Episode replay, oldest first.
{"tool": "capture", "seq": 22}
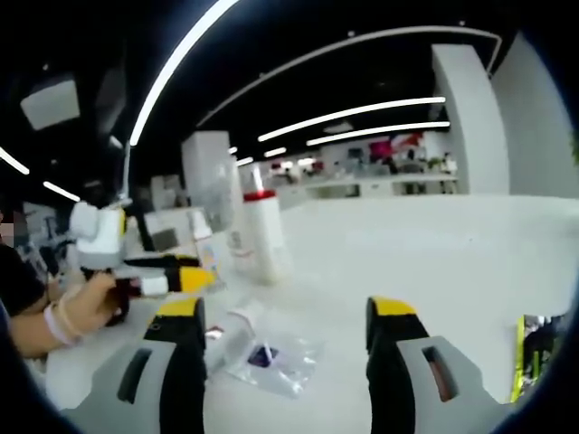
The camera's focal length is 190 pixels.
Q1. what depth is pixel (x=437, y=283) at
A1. 172 millimeters

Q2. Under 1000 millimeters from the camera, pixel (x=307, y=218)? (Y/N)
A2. Y

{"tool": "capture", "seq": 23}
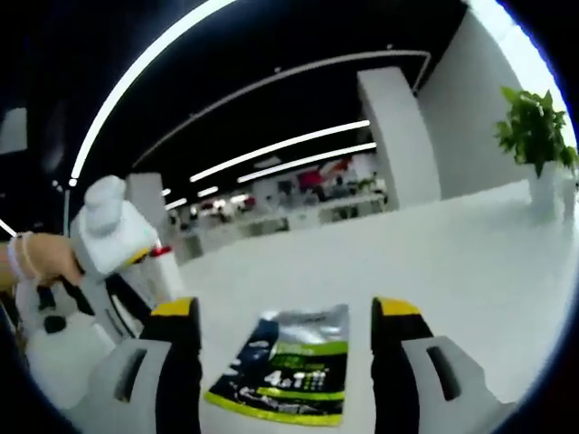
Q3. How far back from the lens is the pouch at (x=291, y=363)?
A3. 144 millimeters

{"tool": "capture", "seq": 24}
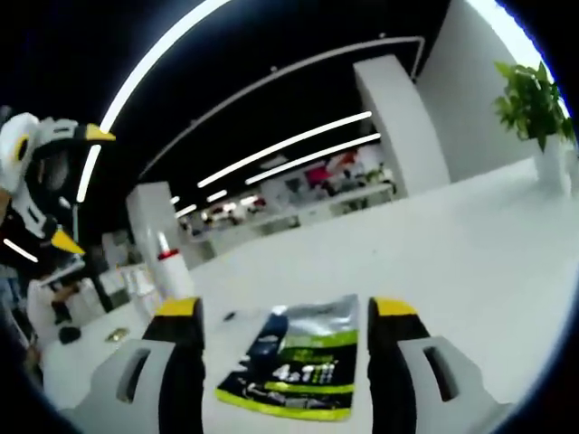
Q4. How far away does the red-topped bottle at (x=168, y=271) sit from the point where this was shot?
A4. 266 millimeters

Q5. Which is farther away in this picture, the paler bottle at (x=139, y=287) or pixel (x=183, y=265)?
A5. pixel (x=183, y=265)

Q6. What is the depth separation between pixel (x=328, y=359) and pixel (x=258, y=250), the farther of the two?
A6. 622 millimeters

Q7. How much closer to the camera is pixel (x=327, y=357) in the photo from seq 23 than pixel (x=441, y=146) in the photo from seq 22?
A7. 3210 millimeters

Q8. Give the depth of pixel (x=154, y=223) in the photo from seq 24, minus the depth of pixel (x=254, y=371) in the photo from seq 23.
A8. 3136 millimeters

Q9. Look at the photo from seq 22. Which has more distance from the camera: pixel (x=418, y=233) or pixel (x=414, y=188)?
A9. pixel (x=414, y=188)

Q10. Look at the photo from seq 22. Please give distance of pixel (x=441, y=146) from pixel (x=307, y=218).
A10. 4894 millimeters

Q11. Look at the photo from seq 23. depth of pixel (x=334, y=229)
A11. 770 millimeters

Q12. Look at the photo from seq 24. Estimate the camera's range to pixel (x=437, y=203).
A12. 477 millimeters

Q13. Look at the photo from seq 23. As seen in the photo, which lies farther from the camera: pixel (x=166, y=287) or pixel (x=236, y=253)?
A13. pixel (x=236, y=253)

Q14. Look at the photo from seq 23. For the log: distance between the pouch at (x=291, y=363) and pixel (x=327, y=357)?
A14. 35 millimeters

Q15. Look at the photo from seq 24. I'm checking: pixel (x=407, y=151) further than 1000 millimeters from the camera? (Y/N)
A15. Y

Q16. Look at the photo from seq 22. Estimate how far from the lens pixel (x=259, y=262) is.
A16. 261 millimeters

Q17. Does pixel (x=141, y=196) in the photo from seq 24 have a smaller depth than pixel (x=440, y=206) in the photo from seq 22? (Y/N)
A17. N

